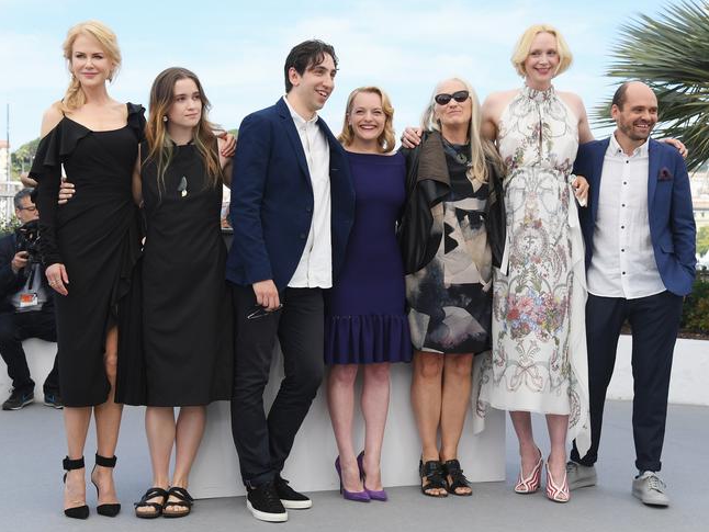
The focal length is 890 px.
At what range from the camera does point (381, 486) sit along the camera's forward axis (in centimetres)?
411

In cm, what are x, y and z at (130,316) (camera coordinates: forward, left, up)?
(378, 95, -21)

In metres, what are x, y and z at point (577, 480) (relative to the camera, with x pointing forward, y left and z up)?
(4.37, -1.10, -1.06)

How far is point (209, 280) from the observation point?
379cm

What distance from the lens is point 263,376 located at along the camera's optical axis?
383 cm

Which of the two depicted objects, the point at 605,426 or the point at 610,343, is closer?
the point at 610,343

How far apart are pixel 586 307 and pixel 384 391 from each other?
1.06 meters

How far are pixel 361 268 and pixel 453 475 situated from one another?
1.10 metres

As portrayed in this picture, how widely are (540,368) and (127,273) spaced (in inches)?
73.9

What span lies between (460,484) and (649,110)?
1965mm

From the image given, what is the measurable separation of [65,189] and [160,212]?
1.33 ft

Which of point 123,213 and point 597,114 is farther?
point 597,114

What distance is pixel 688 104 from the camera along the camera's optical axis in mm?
8602

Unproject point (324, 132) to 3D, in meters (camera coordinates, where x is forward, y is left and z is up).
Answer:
(3.94, 0.13, 0.59)

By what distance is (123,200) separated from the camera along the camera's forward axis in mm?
3791

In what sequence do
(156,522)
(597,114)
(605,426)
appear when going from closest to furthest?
1. (156,522)
2. (605,426)
3. (597,114)

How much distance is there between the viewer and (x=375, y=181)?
3977mm

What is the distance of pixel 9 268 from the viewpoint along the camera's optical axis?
256 inches

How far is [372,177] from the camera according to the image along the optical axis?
3.98 metres

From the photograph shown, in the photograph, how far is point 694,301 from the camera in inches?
363

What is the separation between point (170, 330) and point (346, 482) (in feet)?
3.51

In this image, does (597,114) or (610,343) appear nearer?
(610,343)

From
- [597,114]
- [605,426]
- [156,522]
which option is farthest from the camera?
[597,114]
